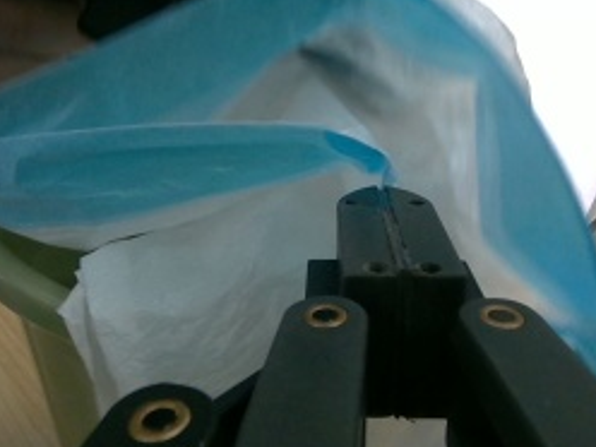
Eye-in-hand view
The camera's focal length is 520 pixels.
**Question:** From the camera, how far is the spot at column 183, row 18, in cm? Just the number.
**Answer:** 11.9

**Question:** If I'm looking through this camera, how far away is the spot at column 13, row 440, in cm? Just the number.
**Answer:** 31.3

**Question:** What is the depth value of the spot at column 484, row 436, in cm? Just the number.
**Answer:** 6.9

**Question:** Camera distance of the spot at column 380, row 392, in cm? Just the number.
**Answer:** 8.3

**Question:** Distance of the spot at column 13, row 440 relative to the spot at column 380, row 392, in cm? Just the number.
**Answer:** 30.5

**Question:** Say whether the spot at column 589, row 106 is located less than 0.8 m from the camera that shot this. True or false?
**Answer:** false

